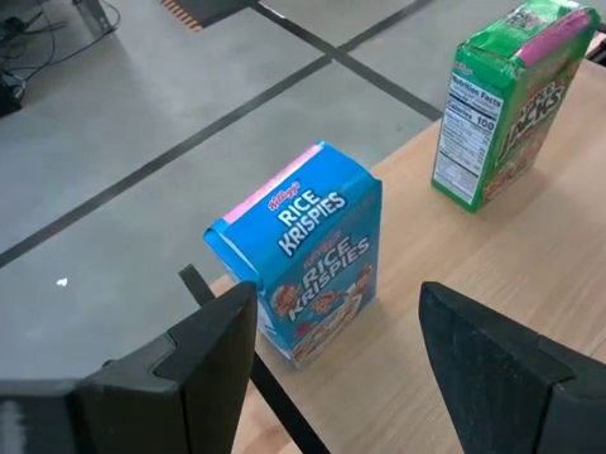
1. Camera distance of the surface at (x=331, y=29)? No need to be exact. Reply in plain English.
In this image, the depth of the surface at (x=331, y=29) is roughly 7 feet.
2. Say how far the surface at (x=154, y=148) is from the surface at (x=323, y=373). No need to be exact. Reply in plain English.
distance from the surface at (x=154, y=148) to the surface at (x=323, y=373) is roughly 6 feet
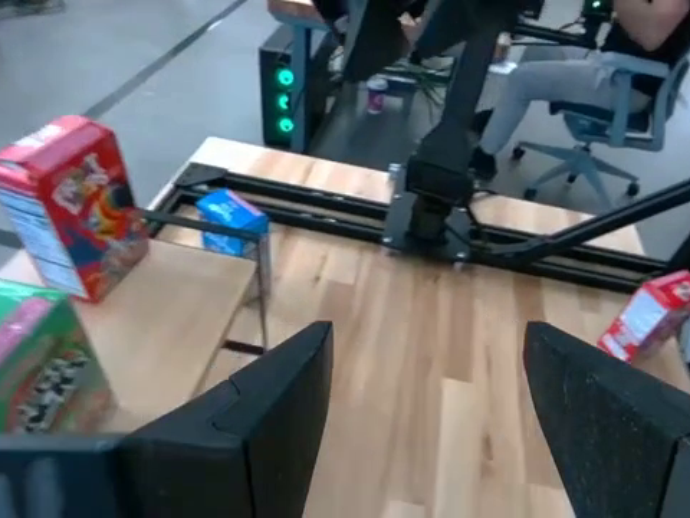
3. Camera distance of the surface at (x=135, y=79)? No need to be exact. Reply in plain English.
In this image, the depth of the surface at (x=135, y=79) is roughly 9 feet.
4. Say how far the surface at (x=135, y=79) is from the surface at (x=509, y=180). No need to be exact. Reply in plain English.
distance from the surface at (x=135, y=79) to the surface at (x=509, y=180) is roughly 7 feet
